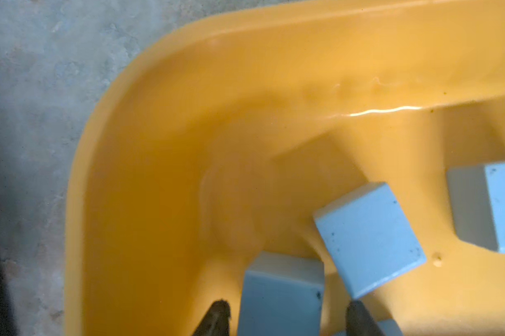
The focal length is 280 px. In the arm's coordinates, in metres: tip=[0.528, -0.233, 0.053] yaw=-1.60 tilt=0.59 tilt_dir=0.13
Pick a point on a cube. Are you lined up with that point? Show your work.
Cube: pixel (280, 313)
Spot straight below the gripper: (288, 302)
Gap right in the picture ≈ -0.003 m
Gap up in the picture ≈ -0.004 m
Picture right, in the arm's axes = (cos(yaw), sin(yaw)) = (cos(-1.60), sin(-1.60)) = (-0.029, -1.000)
Picture up, in the arm's axes = (-sin(yaw), cos(yaw)) = (1.000, -0.029)
Move = gap right × picture right + gap up × picture up = -0.003 × (-0.029, -1.000) + (-0.004) × (1.000, -0.029) = (-0.004, 0.003) m
New position = tip + move = (0.528, -0.233) + (-0.004, 0.003) = (0.524, -0.230) m
Distance to move = √((-0.004)² + 0.003²) = 0.005 m
Lined up (within 0.02 m)? 0.005 < 0.02, so yes
